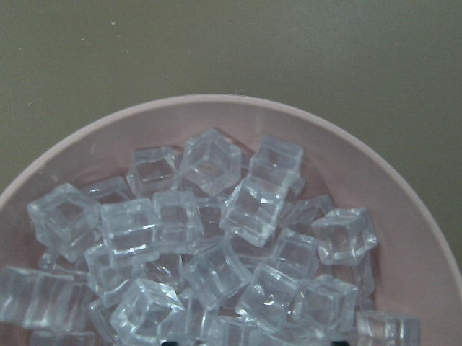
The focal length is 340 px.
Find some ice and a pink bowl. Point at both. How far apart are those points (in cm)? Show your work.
Ice: at (65, 216), depth ≈ 14.6 cm
Pink bowl: at (419, 281), depth ≈ 16.6 cm
Difference in the image plane ≈ 16.9 cm
Depth difference = 16.6 - 14.6 = 2.0 cm
Distance = √(difference in the image plane² + depth difference²) = √(16.9² + 2.0²) = 17.0 cm
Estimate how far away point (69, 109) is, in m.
0.235
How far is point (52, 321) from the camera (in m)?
0.143
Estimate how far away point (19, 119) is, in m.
0.231
